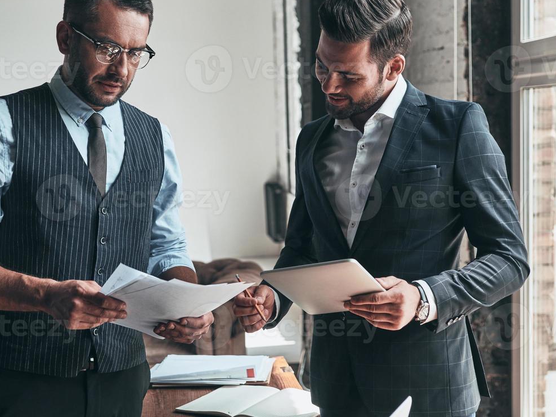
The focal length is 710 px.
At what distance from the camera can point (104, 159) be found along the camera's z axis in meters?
1.62

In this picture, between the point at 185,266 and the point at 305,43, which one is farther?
the point at 305,43

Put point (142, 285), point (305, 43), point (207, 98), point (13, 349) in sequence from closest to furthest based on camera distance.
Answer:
1. point (142, 285)
2. point (13, 349)
3. point (305, 43)
4. point (207, 98)

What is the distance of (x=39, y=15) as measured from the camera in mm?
4992

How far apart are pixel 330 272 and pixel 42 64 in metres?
4.30

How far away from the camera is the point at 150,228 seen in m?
1.76

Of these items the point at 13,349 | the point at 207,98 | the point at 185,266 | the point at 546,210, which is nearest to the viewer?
the point at 13,349

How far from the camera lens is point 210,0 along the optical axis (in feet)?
17.8

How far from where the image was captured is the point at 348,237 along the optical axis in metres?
1.57

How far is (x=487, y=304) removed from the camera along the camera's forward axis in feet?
4.86

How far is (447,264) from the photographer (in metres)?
1.54

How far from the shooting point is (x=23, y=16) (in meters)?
4.97

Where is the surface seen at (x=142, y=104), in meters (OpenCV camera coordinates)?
(-1.04, -0.79, 5.36)

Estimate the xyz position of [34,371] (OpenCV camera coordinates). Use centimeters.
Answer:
(-52, 35, 149)

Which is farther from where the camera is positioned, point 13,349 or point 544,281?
point 544,281

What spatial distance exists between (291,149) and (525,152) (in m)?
2.03

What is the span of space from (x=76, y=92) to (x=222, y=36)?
399cm

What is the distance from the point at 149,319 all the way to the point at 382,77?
73 centimetres

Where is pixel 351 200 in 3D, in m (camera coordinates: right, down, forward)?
(0.16, -0.02, 1.58)

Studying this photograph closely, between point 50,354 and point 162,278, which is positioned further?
point 162,278

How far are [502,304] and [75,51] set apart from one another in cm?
229

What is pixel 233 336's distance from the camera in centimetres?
395

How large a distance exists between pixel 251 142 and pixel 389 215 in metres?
4.22
